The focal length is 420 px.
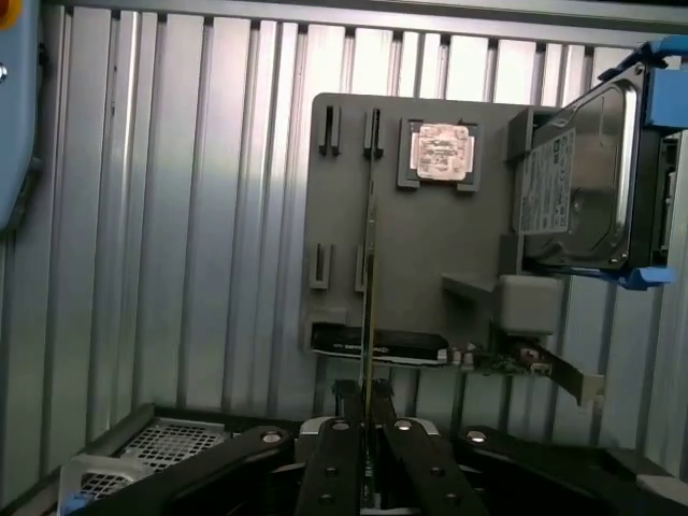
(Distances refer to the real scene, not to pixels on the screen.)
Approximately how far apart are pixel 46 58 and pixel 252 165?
0.197 m

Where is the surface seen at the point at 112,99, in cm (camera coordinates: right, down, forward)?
(-19.8, -14.0, 35.9)

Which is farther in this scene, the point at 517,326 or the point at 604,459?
the point at 604,459

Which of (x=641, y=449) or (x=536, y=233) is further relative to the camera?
(x=641, y=449)

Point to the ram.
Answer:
(370, 290)

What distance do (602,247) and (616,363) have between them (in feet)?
0.647

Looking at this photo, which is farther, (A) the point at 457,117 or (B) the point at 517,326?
(A) the point at 457,117

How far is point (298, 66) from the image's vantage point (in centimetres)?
35.5

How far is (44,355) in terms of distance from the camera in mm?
362

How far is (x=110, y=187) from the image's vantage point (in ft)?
1.175

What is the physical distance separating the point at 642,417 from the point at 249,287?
353 millimetres

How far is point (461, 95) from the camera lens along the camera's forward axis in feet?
1.147

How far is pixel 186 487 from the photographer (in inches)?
3.11

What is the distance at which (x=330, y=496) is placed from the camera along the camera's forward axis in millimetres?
77

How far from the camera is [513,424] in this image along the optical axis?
0.360 metres

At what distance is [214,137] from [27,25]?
0.533 feet

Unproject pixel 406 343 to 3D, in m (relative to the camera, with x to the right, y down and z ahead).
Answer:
(0.043, 0.053, 0.282)

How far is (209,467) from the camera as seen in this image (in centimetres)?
8.6
